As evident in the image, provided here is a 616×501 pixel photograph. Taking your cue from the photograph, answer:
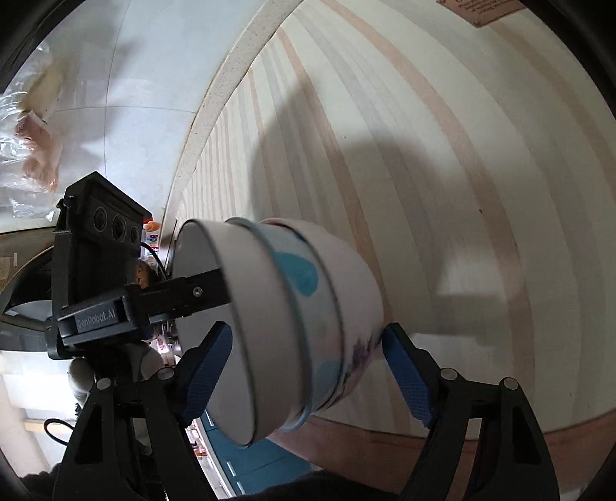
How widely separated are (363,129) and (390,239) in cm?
8.2

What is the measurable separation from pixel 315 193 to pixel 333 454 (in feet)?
0.872

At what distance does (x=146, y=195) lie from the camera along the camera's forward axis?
568 millimetres

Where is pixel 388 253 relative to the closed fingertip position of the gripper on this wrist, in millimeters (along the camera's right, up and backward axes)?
(51, 40, -17)

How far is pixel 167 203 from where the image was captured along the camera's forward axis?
635 mm

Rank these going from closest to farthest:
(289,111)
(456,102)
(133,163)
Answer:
(456,102) → (289,111) → (133,163)

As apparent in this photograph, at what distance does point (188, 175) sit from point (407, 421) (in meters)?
0.645

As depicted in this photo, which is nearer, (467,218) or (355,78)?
(467,218)

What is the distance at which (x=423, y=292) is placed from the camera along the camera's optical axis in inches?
5.05

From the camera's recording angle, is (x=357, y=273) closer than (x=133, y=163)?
Yes

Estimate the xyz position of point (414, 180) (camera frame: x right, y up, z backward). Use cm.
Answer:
(6.5, 4.8, -12.7)

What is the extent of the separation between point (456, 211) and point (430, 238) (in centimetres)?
2.2

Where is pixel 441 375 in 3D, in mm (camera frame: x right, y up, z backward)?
(51, -44, -71)

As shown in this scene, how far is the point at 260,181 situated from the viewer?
262 millimetres

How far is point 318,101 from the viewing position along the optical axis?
0.592 ft

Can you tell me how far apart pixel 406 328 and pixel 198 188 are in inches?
19.93

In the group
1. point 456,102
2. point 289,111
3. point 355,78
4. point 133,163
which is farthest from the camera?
point 133,163

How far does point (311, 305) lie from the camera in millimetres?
91

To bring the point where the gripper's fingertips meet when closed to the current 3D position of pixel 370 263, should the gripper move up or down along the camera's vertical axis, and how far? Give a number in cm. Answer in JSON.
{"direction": "up", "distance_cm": 3.4}

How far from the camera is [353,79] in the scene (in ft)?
0.489

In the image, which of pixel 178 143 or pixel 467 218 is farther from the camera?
pixel 178 143

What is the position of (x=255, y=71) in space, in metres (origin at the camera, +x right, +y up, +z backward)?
(-0.076, 0.283, -0.269)

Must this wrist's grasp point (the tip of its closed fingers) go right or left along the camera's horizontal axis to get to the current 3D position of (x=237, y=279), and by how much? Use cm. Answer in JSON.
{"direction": "left", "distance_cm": 2.5}

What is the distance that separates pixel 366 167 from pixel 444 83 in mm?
84

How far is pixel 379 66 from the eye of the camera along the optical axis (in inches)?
5.07

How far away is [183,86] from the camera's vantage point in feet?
0.977

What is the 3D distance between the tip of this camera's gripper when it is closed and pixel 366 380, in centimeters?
8.1
